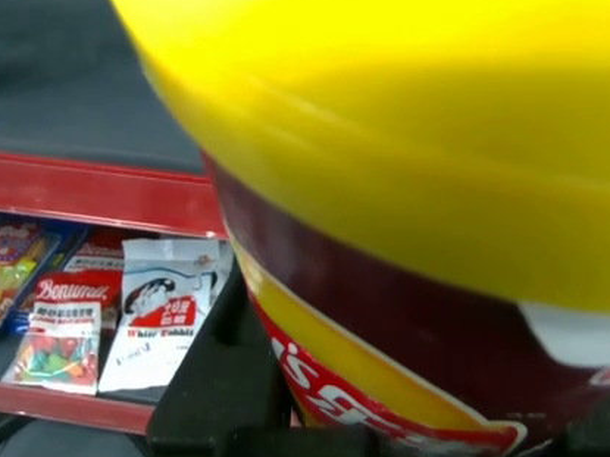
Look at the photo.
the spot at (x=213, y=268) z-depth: 71.8 cm.
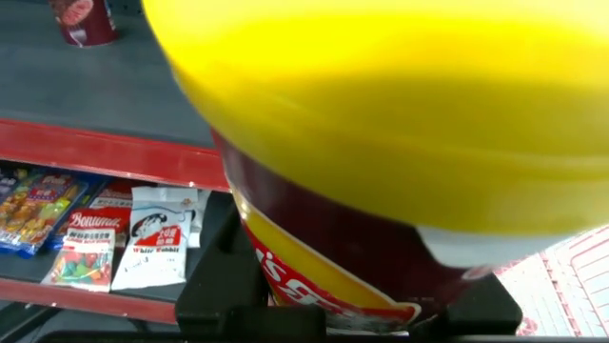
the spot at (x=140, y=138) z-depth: 29.7 cm.
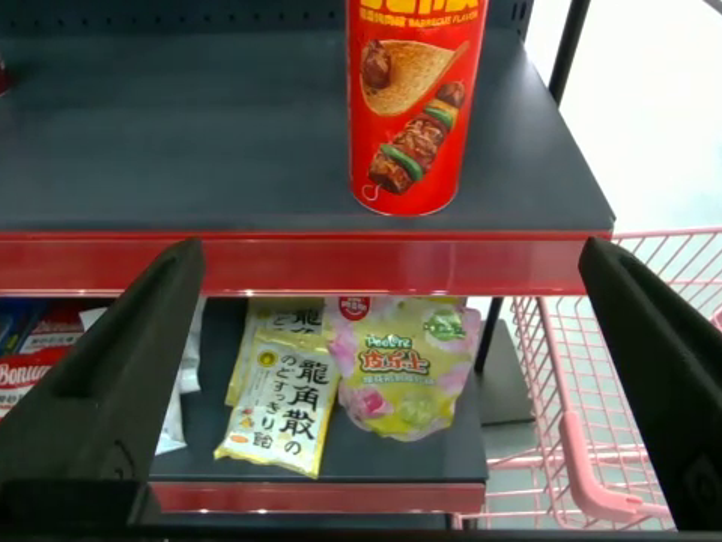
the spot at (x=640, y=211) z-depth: 173.7 cm.
